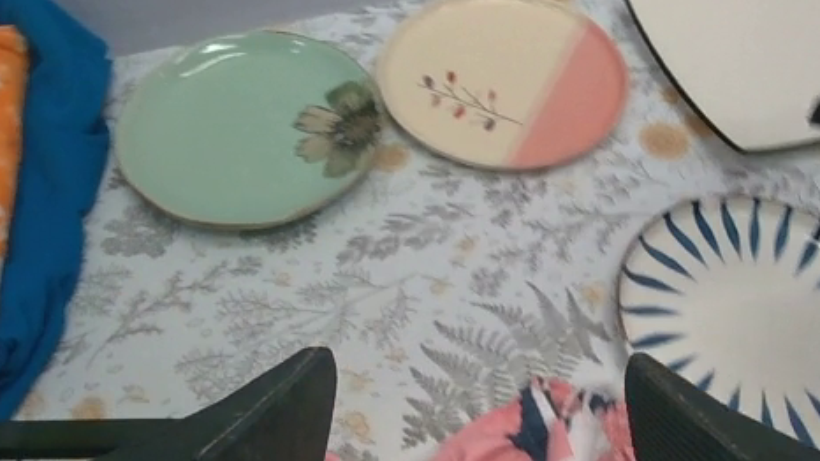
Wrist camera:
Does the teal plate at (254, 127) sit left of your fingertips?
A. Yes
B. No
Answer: A
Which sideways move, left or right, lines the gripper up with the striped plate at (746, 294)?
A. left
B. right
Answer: B
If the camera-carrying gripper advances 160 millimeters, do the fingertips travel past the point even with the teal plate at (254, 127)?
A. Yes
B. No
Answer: B
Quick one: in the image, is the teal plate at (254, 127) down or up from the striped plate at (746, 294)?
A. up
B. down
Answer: A
